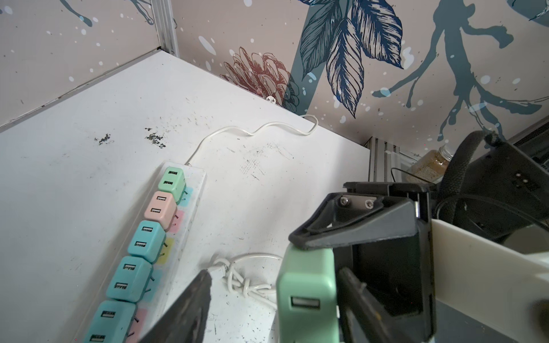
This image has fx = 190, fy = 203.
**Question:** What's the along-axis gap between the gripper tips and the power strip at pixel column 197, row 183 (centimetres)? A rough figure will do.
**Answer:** 24 cm

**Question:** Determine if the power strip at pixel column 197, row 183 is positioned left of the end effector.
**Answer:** yes

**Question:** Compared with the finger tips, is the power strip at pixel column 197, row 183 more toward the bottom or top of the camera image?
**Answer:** top

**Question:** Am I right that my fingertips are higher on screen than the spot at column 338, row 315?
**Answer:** yes

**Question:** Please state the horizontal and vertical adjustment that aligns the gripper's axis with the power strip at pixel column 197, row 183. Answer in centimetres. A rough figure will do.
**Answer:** 13 cm to the left and 9 cm down

